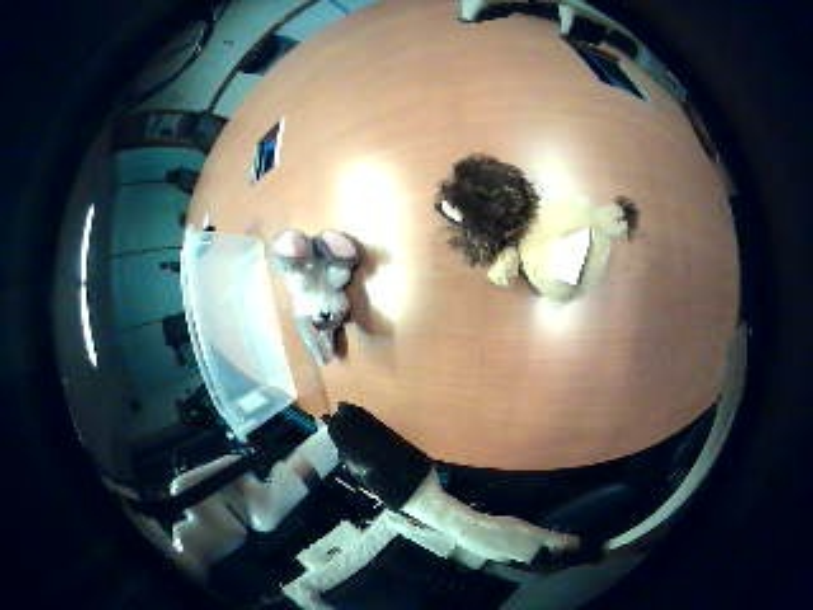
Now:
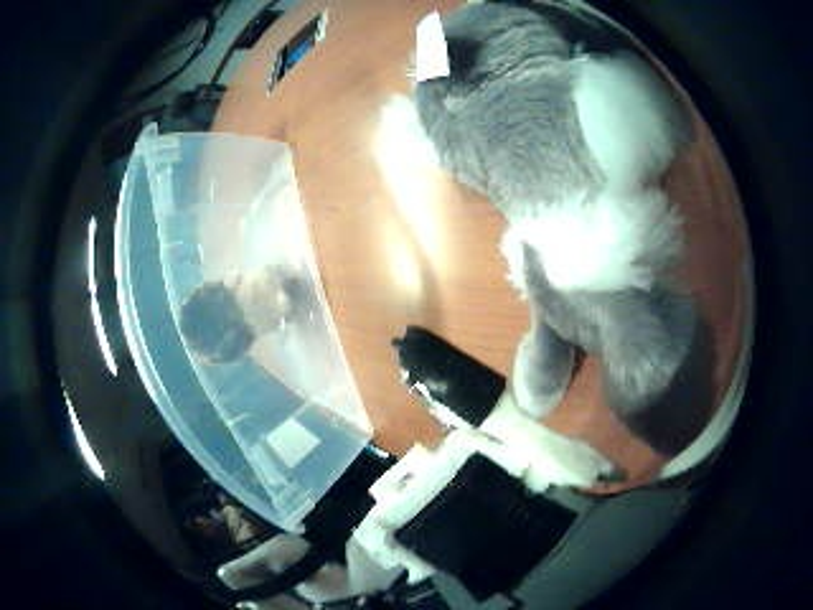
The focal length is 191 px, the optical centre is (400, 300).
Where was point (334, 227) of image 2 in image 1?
[278, 287]
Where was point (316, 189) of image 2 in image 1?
[271, 268]
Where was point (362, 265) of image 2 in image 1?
[286, 304]
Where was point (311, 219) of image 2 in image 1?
[269, 281]
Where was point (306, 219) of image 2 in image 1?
[267, 280]
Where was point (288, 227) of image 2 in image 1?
[259, 284]
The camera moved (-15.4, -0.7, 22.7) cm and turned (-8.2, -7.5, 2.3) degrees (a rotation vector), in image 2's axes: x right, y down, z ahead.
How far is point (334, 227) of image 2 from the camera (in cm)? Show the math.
Same point in image 1: (278, 287)
Lens distortion: too large to triangulate
Depth by eye ≈ 16.0 cm
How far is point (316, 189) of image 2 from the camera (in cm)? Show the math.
Same point in image 1: (271, 268)
Lens distortion: too large to triangulate
Depth by eye ≈ 15.7 cm
